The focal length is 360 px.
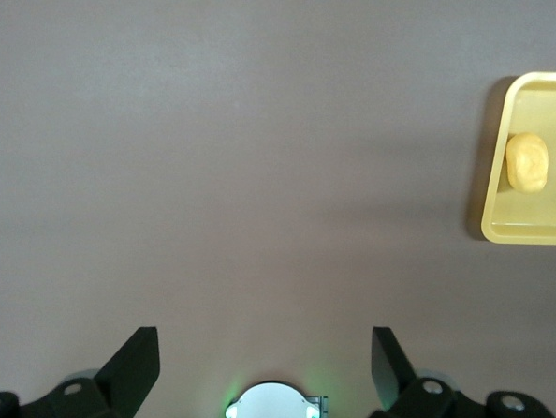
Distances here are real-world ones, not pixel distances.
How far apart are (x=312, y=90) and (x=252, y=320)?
41.8 cm

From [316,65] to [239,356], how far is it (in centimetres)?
54.0

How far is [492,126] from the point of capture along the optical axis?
0.546 m

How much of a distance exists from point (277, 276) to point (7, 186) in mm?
488

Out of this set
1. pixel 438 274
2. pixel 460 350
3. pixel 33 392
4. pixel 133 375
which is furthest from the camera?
pixel 33 392

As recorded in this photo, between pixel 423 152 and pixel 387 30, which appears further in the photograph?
pixel 423 152

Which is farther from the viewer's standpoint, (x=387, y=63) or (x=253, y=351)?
(x=253, y=351)

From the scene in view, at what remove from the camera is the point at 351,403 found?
71.6 cm

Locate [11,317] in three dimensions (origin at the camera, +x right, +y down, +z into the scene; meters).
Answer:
(-0.516, 0.210, 0.710)

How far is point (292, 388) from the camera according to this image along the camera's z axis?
695 millimetres

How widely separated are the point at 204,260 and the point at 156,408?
36.6 cm

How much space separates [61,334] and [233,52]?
24.53 inches

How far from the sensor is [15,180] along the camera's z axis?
62.5 centimetres

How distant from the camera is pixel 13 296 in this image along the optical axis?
69.6cm

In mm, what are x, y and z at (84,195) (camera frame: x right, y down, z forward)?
(-328, -23, 623)

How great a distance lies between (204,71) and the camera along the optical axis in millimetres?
552

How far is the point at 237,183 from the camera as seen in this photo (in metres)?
0.599

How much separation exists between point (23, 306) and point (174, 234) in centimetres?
34.7

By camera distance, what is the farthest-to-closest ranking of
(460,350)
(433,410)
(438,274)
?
(460,350), (438,274), (433,410)

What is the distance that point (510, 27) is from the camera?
1.656 feet

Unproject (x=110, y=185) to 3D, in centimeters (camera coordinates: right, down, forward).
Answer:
(-28.0, -4.0, 61.5)

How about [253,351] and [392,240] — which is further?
[253,351]

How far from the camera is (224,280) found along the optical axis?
0.652m
